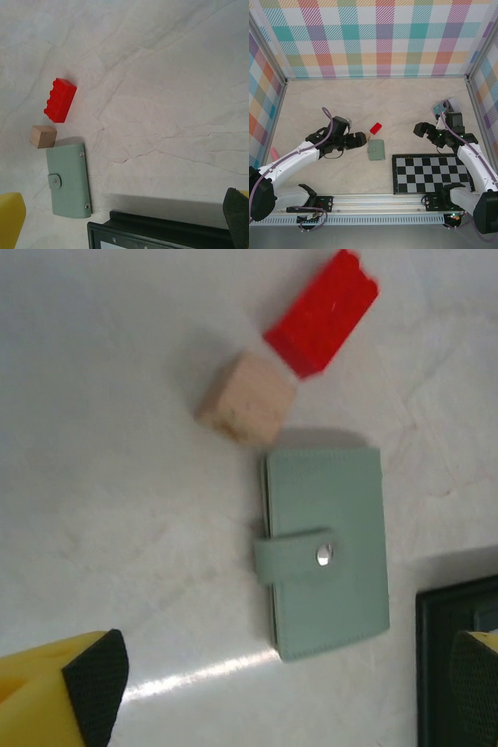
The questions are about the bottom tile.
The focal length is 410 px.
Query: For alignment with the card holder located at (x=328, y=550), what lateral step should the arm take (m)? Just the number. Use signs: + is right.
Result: 0.02
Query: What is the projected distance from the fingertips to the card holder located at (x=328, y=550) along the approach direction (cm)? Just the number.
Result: 11
